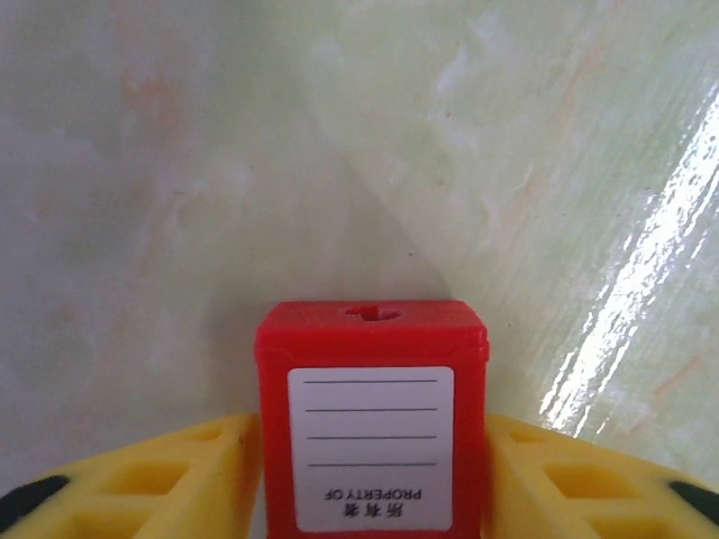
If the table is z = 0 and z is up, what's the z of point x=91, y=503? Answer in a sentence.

It's 1.5 in up.

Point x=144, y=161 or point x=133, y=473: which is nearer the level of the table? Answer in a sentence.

It's point x=144, y=161.

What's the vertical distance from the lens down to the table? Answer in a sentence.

It's 3.5 in up.

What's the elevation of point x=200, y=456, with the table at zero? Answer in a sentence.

It's 1.0 in up.

